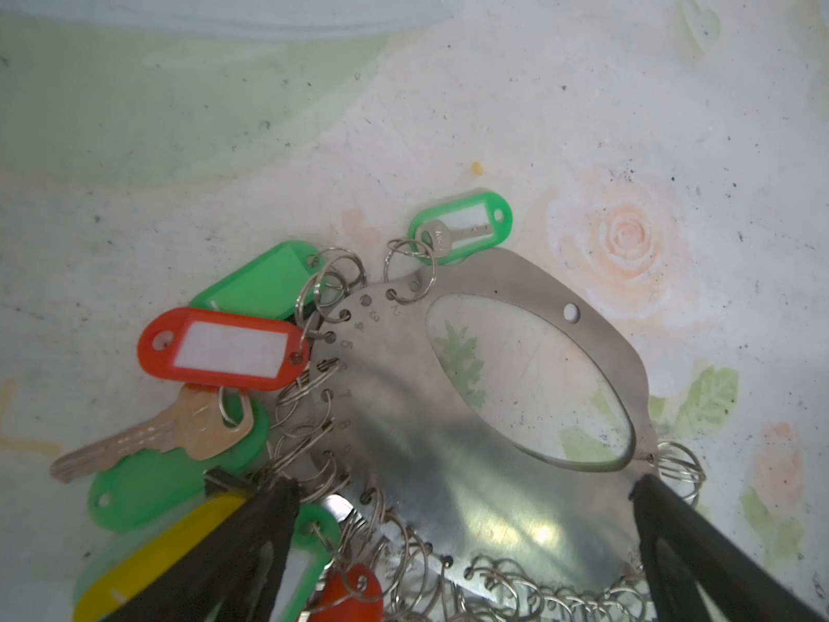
The gripper is over the small key at pixel (440,240) and must go to the brass key at pixel (158,436). Which way across the image should it move, left or right?
left

Reading the photo right to left like a line of Arabic text, do you come to the brass key at pixel (158,436) before or after the photo's centre?
after

